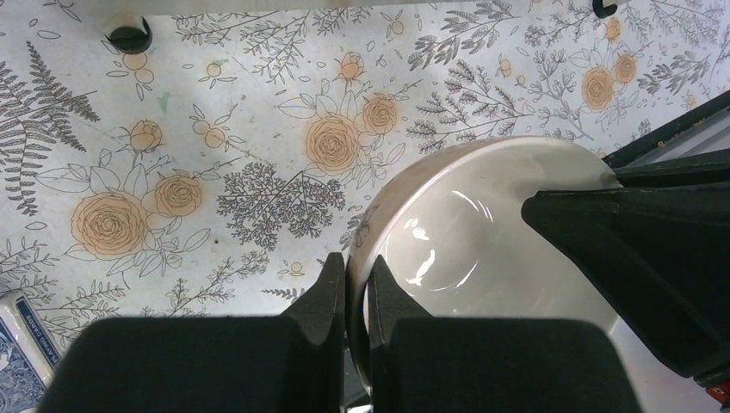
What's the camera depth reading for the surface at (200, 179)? 234 mm
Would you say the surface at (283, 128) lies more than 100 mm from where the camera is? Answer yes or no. yes
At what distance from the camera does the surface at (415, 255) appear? 173 mm
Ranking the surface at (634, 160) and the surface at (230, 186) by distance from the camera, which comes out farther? the surface at (634, 160)
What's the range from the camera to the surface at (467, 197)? 171 mm
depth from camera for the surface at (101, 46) 208 mm
